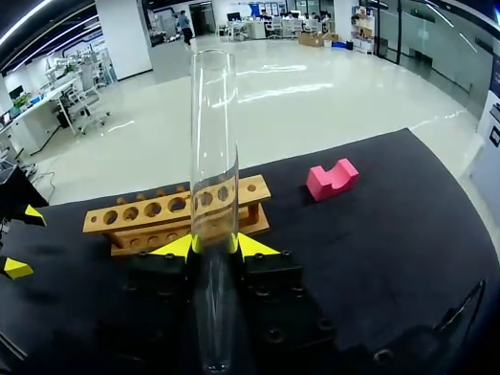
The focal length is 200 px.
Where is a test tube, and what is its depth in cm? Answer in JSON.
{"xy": [212, 78], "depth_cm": 10.9}
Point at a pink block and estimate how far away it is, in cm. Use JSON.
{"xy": [325, 184], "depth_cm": 27.1}
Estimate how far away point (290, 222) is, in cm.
27.3
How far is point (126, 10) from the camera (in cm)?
322.6
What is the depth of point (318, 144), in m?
1.646
